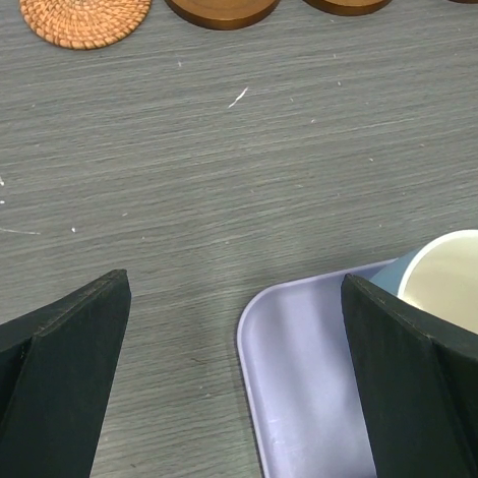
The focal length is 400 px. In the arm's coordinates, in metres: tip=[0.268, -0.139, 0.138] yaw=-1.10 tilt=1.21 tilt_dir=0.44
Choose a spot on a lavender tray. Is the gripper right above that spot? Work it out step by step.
Lavender tray: pixel (293, 346)
Going straight down, the gripper lands at: (223, 320)
Offset right in the image ≈ 0.045 m
Offset up in the image ≈ -0.016 m
Image right, in the arm's axes = (cos(yaw), sin(yaw)) = (cos(-1.10), sin(-1.10)) = (0.454, -0.891)
Image up, in the arm's axes = (-sin(yaw), cos(yaw)) = (0.891, 0.454)
Move = offset right × image right + offset up × image up = 0.045 × (0.454, -0.891) + (-0.016) × (0.891, 0.454) = (0.006, -0.047) m
Target = tip + move = (0.268, -0.139) + (0.006, -0.047) = (0.274, -0.186) m
Distance to move = √(0.006² + (-0.047)²) = 0.047 m
Lined up (within 0.02 m)? 0.047 ≥ 0.02, so no
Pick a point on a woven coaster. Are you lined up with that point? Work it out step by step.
Woven coaster: pixel (73, 19)
Going straight down, the gripper lands at: (223, 320)
Offset right in the image ≈ -0.126 m
Offset up in the image ≈ 0.235 m
Image right, in the arm's axes = (cos(yaw), sin(yaw)) = (cos(-1.10), sin(-1.10)) = (0.454, -0.891)
Image up, in the arm's axes = (-sin(yaw), cos(yaw)) = (0.891, 0.454)
Move = offset right × image right + offset up × image up = -0.126 × (0.454, -0.891) + 0.235 × (0.891, 0.454) = (0.152, 0.219) m
Target = tip + move = (0.268, -0.139) + (0.152, 0.219) = (0.420, 0.080) m
Distance to move = √(0.152² + 0.219²) = 0.267 m
Lined up (within 0.02 m)? 0.267 ≥ 0.02, so no
